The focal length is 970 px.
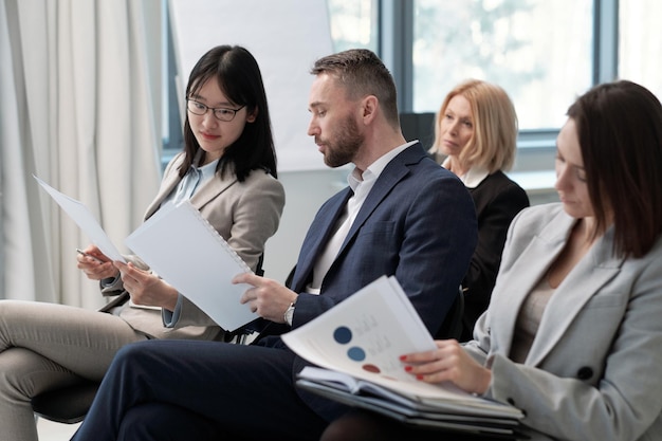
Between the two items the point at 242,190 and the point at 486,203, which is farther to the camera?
the point at 486,203

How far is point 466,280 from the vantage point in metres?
2.94

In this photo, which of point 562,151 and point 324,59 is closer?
point 562,151

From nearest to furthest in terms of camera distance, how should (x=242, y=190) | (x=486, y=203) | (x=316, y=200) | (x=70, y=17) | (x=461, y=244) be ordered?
(x=461, y=244)
(x=242, y=190)
(x=486, y=203)
(x=70, y=17)
(x=316, y=200)

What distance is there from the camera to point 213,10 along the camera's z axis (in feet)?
13.7

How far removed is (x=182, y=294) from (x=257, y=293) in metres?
0.24

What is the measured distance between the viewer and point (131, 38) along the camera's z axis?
157 inches

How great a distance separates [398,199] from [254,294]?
0.38m

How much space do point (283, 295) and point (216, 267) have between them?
0.54 feet

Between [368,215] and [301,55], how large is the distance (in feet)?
7.52

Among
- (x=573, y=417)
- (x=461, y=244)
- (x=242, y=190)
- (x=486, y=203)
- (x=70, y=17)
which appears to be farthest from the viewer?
(x=70, y=17)

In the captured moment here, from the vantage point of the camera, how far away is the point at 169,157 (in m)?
4.60

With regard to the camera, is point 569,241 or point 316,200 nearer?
point 569,241

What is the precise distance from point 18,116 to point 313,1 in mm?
1402

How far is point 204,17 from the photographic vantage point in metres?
4.15

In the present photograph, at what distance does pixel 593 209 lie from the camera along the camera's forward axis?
165 cm

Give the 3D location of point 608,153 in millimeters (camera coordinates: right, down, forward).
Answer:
(461, -111, 1603)

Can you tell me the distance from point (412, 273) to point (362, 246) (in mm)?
162

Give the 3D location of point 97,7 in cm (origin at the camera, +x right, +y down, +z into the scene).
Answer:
(-94, -86, 391)

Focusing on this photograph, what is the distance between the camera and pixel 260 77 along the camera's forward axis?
2.68 metres

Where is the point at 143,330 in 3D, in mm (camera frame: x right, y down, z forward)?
(-487, 286, 2506)

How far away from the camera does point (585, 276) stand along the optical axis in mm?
1671

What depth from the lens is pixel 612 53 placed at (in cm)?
555
